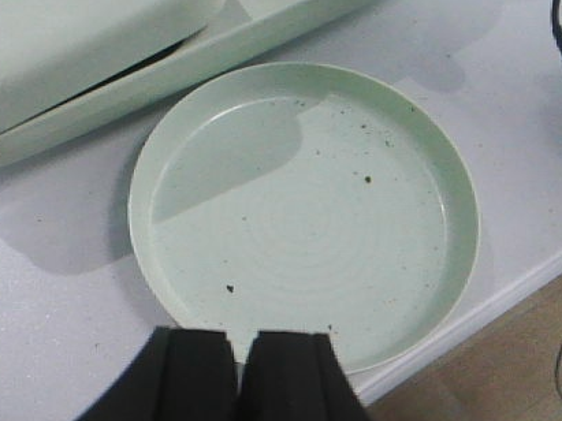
Which is the closer of the two, the point at [454, 133] or the point at [157, 82]?
the point at [157, 82]
From where this photo was taken, how far away is the point at [443, 248]?
375 millimeters
distance from camera to the point at [531, 386]?
1114 millimeters
Camera distance of the point at [383, 55]?
437 millimeters
what is distance of the point at [213, 36] to the camera
353 millimeters
Depth reading at the point at [417, 309]?
357 millimeters
